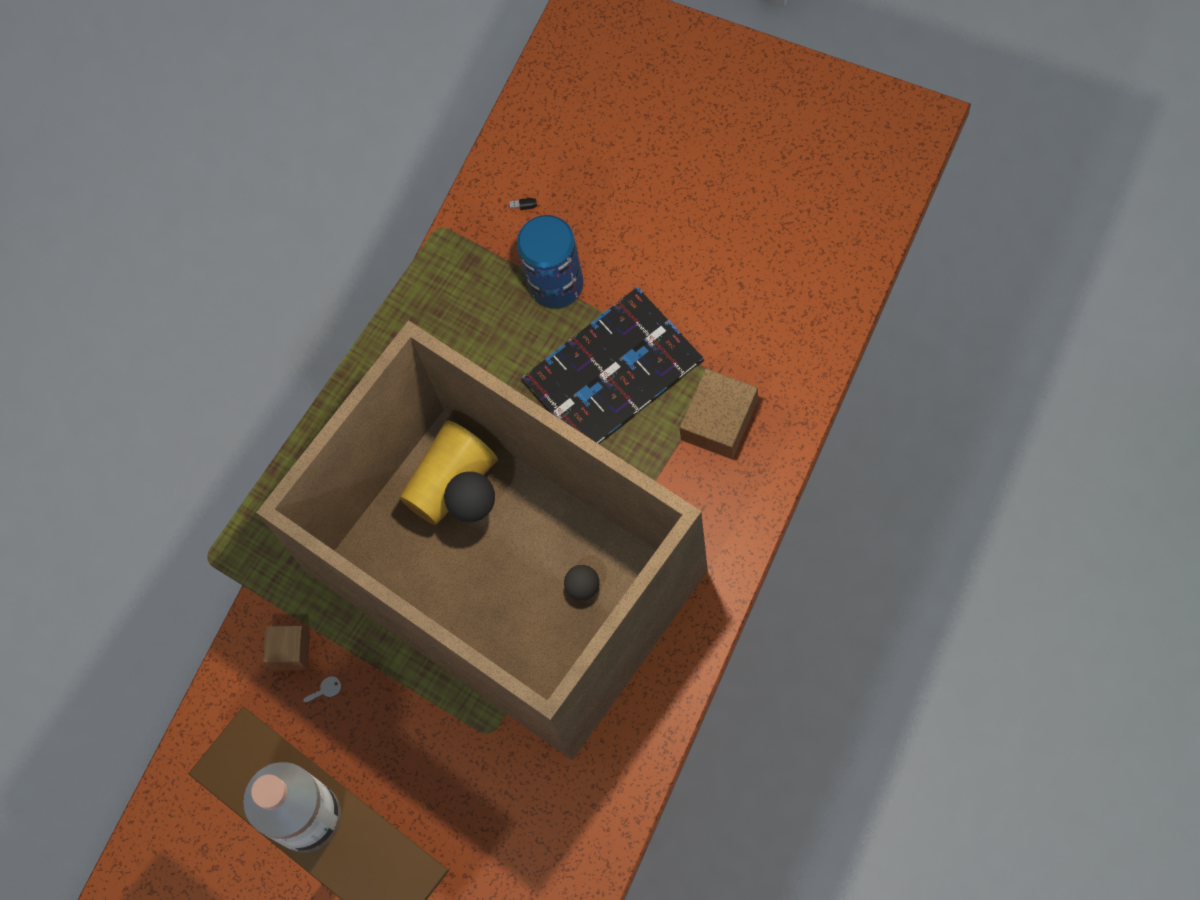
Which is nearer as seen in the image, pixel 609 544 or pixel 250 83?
pixel 609 544

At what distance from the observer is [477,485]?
2.053 metres

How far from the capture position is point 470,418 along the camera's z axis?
213.8cm

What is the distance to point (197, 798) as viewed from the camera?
6.763ft

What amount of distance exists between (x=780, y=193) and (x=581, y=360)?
32.1 centimetres

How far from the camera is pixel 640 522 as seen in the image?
204.0cm

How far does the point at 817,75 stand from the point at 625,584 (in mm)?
688

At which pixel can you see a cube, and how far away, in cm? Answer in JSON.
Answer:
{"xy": [286, 648], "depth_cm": 206.9}

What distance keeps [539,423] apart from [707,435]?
24.4 centimetres

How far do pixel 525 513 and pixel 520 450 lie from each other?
76 mm

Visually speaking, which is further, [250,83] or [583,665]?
[250,83]

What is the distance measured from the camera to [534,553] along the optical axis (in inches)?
83.48

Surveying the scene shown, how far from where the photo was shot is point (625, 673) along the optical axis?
79.64 inches

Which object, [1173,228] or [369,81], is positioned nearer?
[1173,228]

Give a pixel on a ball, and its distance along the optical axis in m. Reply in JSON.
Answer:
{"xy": [581, 582], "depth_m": 2.064}

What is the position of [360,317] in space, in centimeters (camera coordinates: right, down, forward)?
(-41.3, -22.9, 322.4)

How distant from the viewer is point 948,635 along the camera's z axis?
116.12 inches

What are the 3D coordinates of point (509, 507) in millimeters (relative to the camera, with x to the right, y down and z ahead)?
(-104, 66, 2142)

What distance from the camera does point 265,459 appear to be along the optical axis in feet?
10.332
